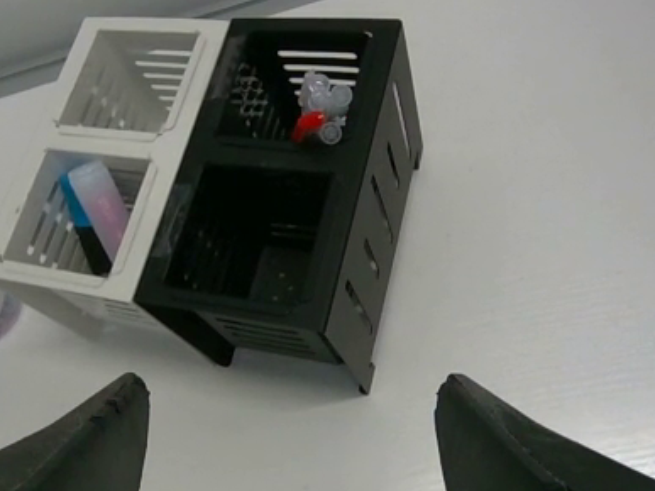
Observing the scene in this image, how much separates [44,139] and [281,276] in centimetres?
17.2

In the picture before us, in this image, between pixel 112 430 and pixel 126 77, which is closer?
pixel 112 430

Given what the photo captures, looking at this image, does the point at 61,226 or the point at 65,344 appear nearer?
the point at 61,226

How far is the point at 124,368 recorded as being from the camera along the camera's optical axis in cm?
46.9

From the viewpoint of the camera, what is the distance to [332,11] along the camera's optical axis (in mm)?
573

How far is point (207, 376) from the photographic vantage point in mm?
452

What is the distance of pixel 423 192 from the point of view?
478mm

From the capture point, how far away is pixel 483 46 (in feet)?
1.711

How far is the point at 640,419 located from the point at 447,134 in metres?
0.231

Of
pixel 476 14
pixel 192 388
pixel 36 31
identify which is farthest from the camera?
pixel 36 31

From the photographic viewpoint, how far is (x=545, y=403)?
0.398m

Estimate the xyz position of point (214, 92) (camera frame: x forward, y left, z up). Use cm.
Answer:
(38.9, 6.6, 8.8)

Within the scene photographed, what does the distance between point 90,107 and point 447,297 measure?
264 mm

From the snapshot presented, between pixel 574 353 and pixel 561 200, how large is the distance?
4.15 inches

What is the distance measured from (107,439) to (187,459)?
340 mm

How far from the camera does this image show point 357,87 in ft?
1.199

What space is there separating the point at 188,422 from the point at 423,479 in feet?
0.525

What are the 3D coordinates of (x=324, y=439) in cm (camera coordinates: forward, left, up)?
(41.6, 0.2, -12.3)

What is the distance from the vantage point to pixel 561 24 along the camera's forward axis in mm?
514

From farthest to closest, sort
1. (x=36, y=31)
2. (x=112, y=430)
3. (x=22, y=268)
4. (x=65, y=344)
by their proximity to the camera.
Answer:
1. (x=36, y=31)
2. (x=65, y=344)
3. (x=22, y=268)
4. (x=112, y=430)

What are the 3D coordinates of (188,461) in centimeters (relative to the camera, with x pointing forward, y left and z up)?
(42.8, 9.2, -14.3)

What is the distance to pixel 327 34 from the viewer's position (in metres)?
0.392
